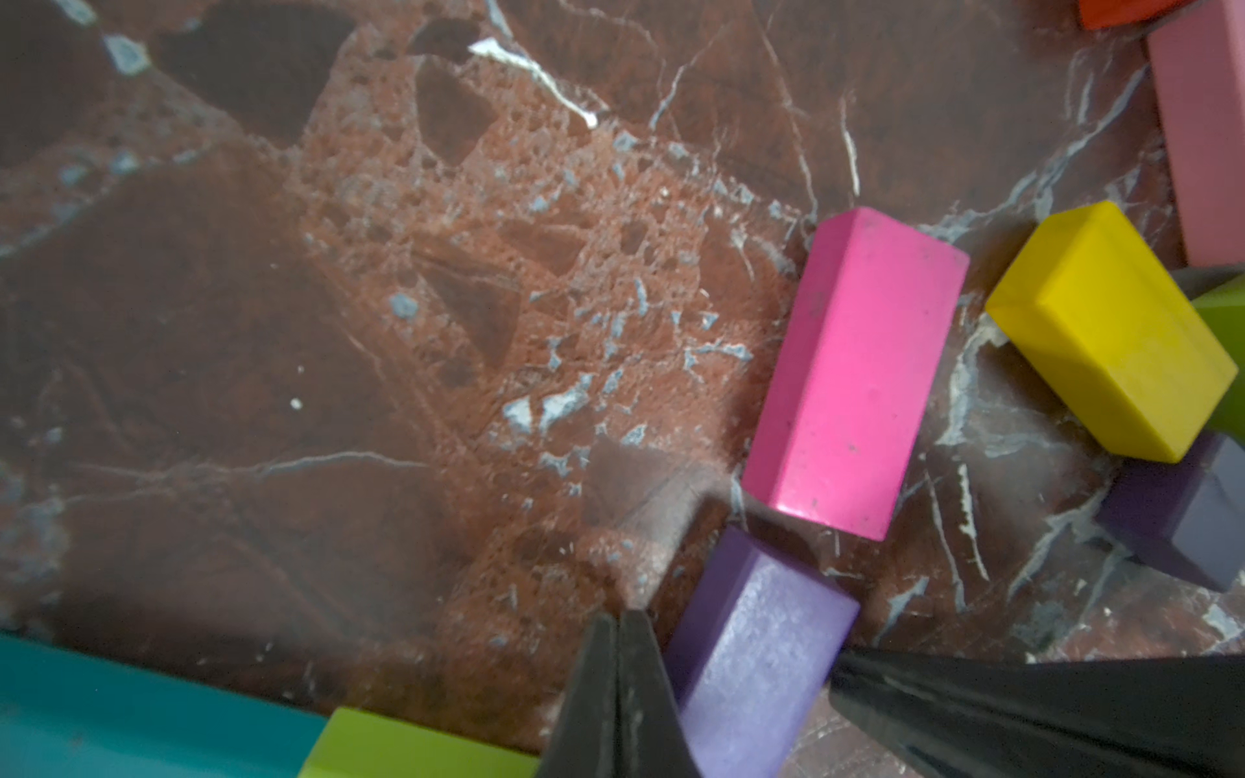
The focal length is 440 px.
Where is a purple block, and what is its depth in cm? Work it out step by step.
Pixel: (758, 638)
Edges: (675, 631), (814, 700)
Size in pixels = sqrt((814 - 675)**2 + (700 - 631)**2) = 155 px
Real size ~ 3.2 cm
Depth = focal length * real size / size in pixels = 440 * 3.2 / 155 = 9.1 cm
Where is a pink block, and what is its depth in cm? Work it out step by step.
Pixel: (884, 279)
Edges: (809, 520), (899, 223)
Size in pixels = sqrt((899 - 809)**2 + (520 - 223)**2) = 310 px
Real size ~ 6.0 cm
Depth = focal length * real size / size in pixels = 440 * 6.0 / 310 = 8.5 cm
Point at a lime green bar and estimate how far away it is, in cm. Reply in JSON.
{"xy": [365, 747], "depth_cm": 8.4}
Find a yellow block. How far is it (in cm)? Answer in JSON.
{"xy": [1087, 303], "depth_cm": 9.9}
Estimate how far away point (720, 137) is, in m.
0.10
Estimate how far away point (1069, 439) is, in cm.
11.9
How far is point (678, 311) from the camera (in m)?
0.10
